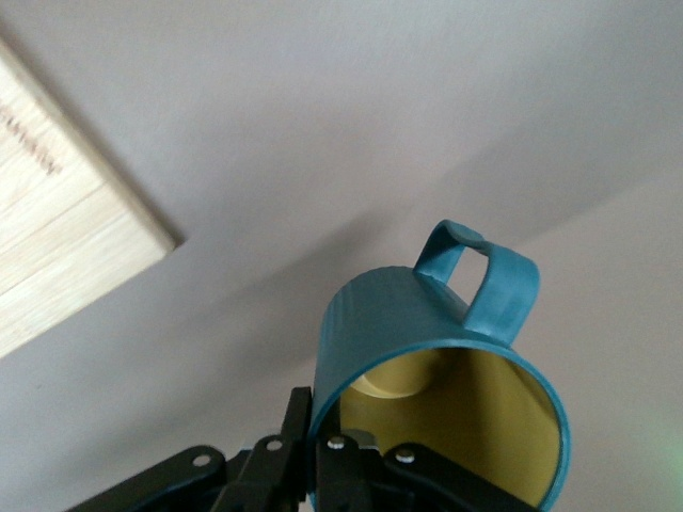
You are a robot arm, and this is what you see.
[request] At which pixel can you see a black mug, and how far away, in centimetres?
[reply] I can't find the black mug in this picture.
